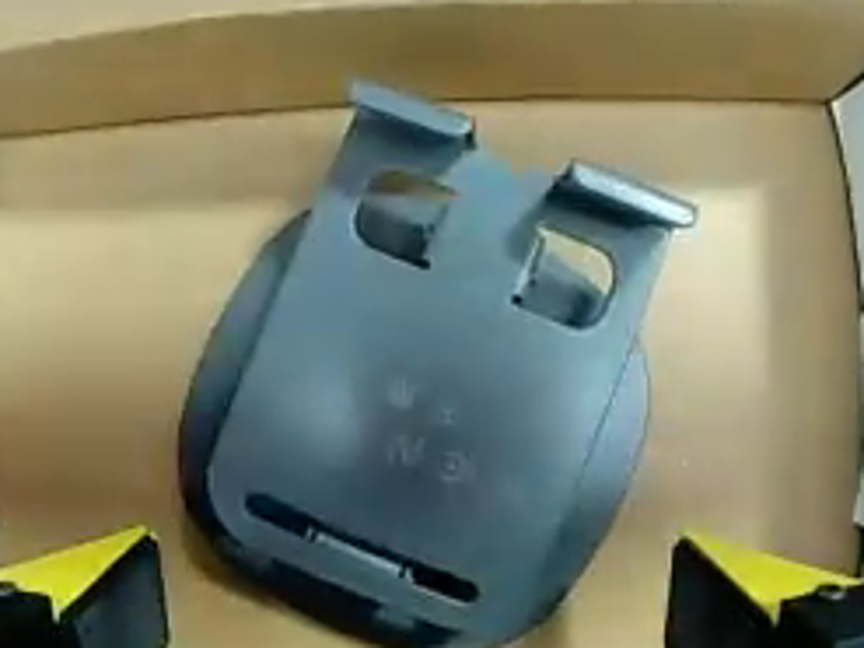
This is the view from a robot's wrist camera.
**Question:** The small grey metal phone stand @ 418,401 — depth?
a) 11.5 cm b) 4.0 cm c) 6.8 cm
**Answer:** a)

**Question:** How broad is the small grey metal phone stand @ 418,401?
a) 14.3 cm b) 7.9 cm
**Answer:** b)

